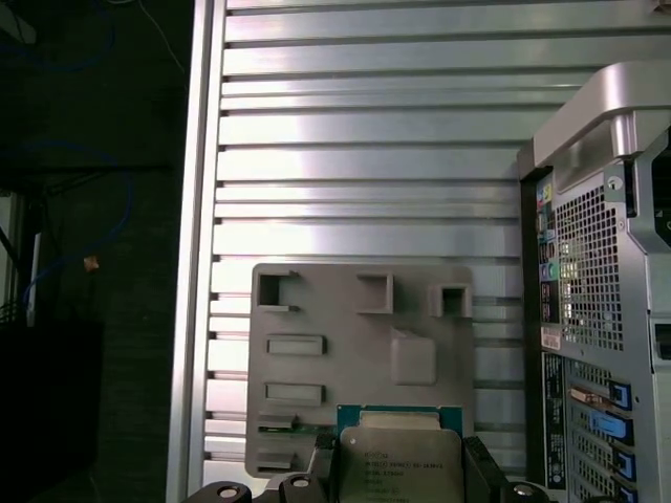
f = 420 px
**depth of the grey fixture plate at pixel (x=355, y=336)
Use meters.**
0.404 meters.

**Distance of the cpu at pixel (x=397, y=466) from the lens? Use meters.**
0.140 meters.

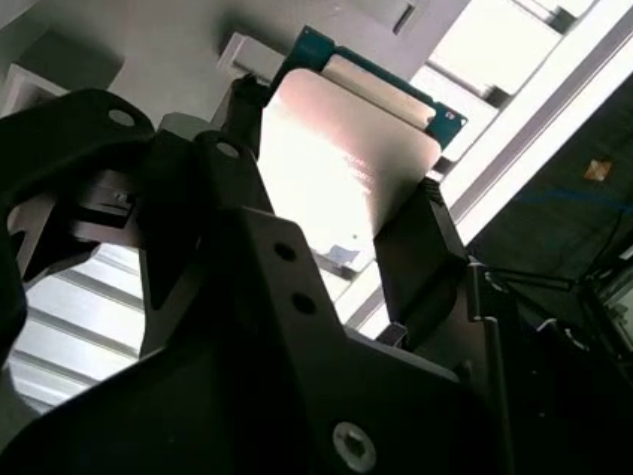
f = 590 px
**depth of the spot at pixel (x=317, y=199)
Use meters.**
0.152 meters.

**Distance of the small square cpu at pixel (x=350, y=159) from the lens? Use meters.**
0.148 meters.

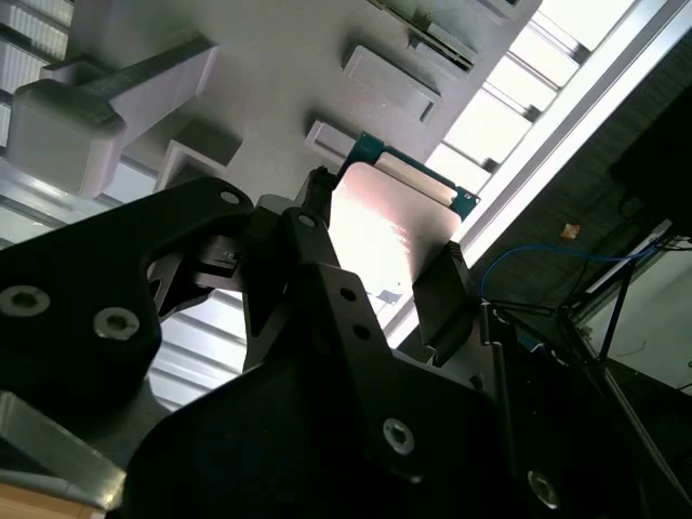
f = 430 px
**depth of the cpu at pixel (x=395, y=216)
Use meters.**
0.148 meters.

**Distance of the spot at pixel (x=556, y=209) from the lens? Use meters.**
1.206 meters.

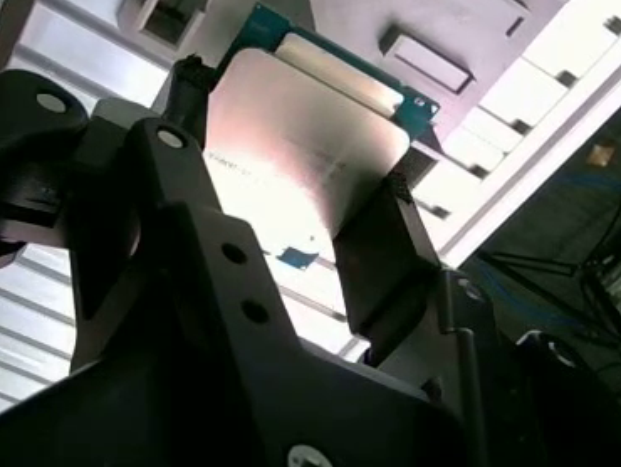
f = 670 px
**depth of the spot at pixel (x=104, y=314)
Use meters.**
0.099 meters.

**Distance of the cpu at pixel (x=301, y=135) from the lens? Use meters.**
0.156 meters.

